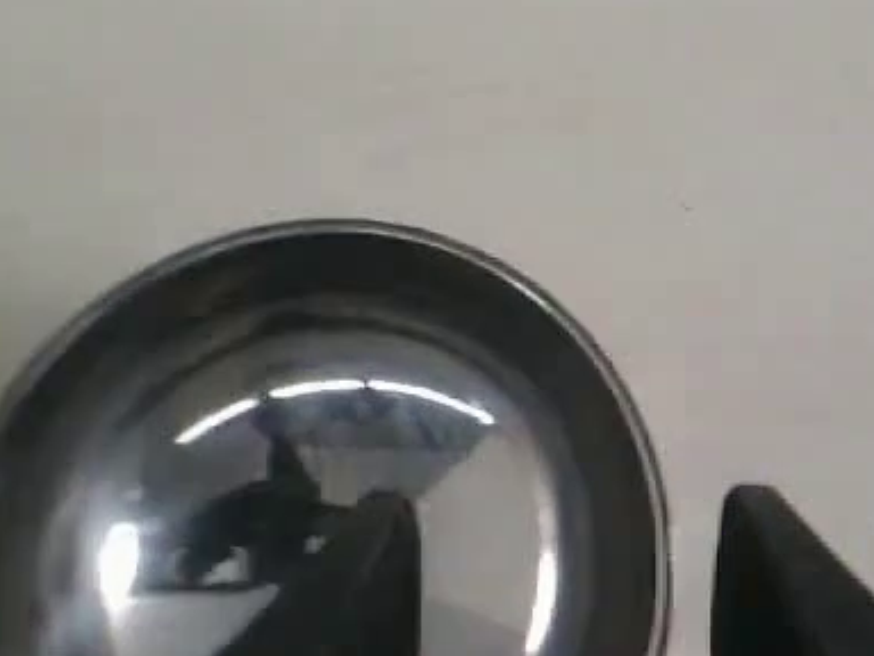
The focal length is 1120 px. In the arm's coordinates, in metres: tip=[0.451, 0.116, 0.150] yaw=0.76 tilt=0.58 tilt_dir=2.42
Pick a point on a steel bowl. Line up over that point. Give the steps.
Steel bowl: pixel (301, 525)
Where the gripper would land: (591, 546)
Offset right in the image ≈ -0.068 m
Offset up in the image ≈ 0.004 m
Image right, in the arm's axes = (cos(yaw), sin(yaw)) = (cos(0.76), sin(0.76)) = (0.725, 0.689)
Image up, in the arm's axes = (-sin(yaw), cos(yaw)) = (-0.689, 0.725)
Move = offset right * image right + offset up * image up = -0.068 * (0.725, 0.689) + 0.004 * (-0.689, 0.725) = (-0.052, -0.044) m
Target = tip + move = (0.451, 0.116) + (-0.052, -0.044) = (0.399, 0.072) m
Length of the move = sqrt((-0.052)^2 + (-0.044)^2) = 0.068 m
Already lined up (within 0.02 m)? 0.068 >= 0.02, so no
